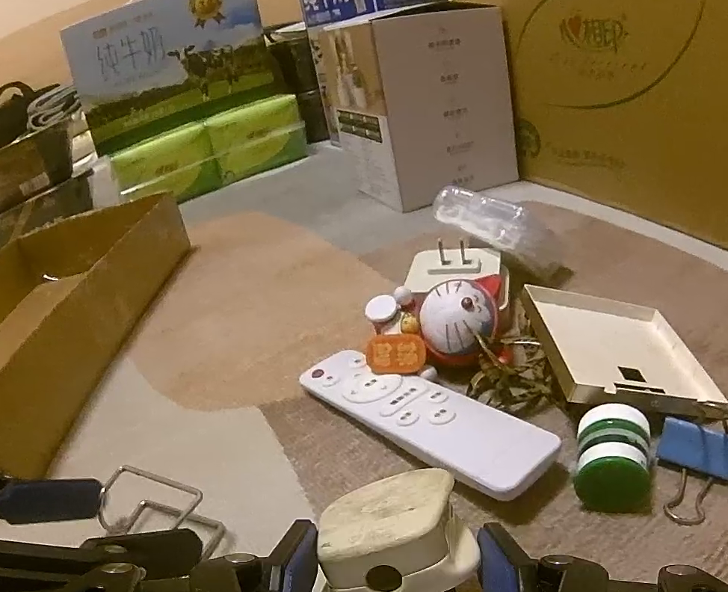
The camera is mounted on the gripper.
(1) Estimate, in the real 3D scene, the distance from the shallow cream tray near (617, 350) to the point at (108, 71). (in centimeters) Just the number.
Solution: 70.2
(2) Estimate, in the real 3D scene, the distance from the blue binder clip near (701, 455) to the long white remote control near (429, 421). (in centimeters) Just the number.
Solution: 11.8
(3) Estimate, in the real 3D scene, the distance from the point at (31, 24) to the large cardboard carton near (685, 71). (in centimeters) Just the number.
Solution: 183.4
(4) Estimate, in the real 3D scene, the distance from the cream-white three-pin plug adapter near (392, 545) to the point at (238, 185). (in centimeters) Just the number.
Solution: 65.4
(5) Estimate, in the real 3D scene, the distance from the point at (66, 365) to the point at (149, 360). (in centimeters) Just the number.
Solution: 6.1
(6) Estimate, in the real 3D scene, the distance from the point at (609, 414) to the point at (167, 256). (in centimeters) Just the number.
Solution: 40.6
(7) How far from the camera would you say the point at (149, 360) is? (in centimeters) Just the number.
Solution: 36.3
